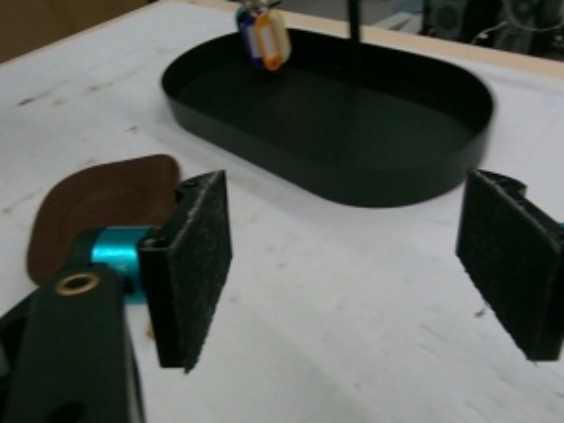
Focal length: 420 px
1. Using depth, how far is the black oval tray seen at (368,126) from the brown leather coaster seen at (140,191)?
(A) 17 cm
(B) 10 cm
(A) 17 cm
